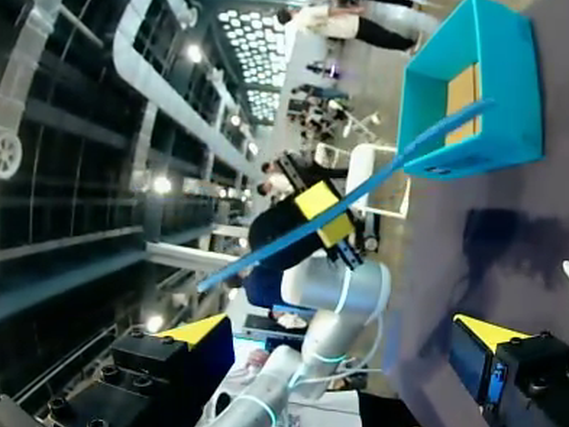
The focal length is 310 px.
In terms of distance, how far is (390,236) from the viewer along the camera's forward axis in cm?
325.2

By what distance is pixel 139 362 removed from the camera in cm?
7.3

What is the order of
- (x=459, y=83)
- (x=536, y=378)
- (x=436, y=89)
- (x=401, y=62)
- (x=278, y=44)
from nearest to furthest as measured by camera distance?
(x=536, y=378), (x=459, y=83), (x=436, y=89), (x=401, y=62), (x=278, y=44)

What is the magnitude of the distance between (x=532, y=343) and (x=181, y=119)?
24.316ft

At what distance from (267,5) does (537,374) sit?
8.00m

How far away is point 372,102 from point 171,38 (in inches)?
179.39

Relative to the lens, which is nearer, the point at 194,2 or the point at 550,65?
the point at 550,65

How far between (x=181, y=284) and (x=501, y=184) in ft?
25.19

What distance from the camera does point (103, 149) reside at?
16.143 feet

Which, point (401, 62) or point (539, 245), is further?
point (401, 62)

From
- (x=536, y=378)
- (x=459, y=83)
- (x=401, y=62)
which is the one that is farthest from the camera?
(x=401, y=62)

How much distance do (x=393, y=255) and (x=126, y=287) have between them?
572.5 cm

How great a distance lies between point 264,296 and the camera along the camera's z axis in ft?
9.96

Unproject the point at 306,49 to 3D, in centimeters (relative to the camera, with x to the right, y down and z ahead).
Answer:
(38.6, -399.2, 670.3)

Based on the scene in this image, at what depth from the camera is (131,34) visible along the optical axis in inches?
171.27

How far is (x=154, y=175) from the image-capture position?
6560 millimetres

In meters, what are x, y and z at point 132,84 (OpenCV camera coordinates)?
(-2.994, -2.362, 4.922)

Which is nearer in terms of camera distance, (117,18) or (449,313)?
(449,313)

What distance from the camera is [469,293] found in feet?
1.73

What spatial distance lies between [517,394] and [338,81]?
7523mm

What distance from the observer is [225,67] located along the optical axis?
7.47m

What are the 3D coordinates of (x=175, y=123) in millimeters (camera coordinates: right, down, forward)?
(-2624, -2060, 6677)

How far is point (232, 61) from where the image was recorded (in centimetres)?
734.6
